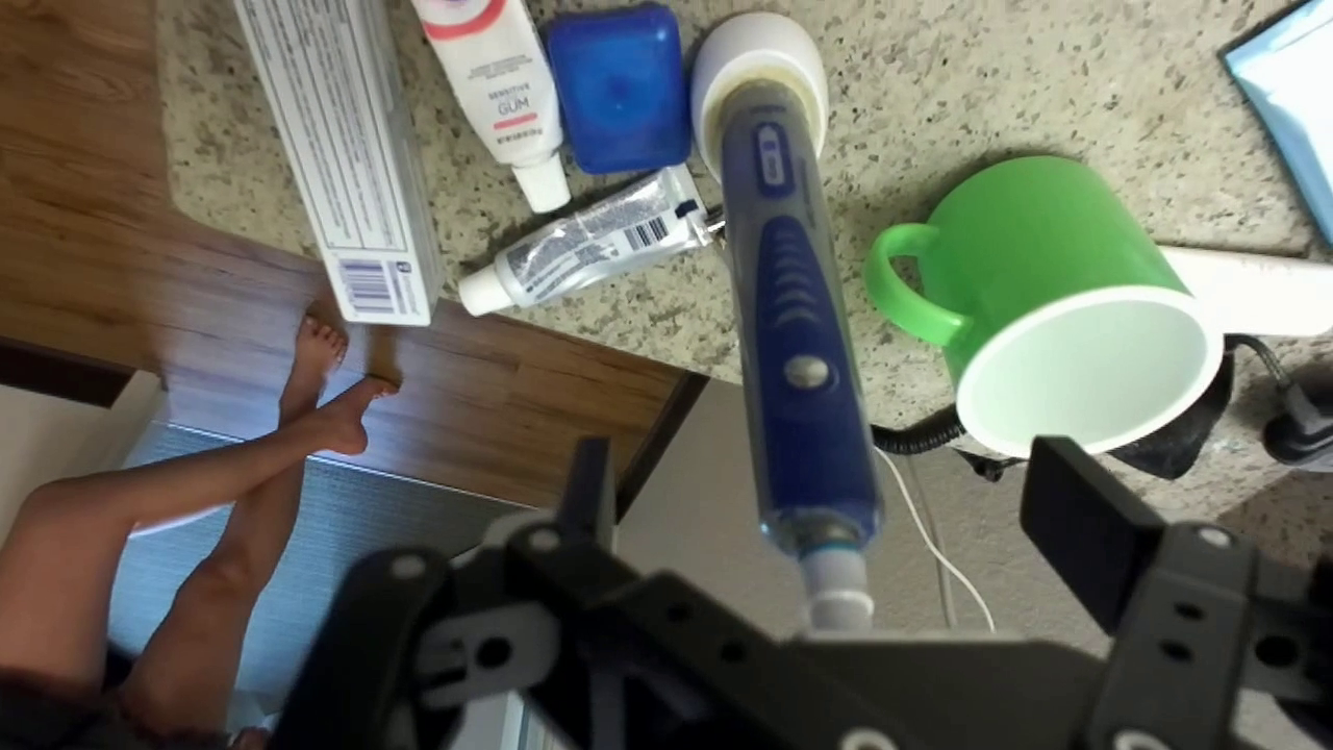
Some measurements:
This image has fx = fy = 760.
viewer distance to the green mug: 0.242 metres
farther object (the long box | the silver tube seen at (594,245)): the silver tube
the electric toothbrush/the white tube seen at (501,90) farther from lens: the white tube
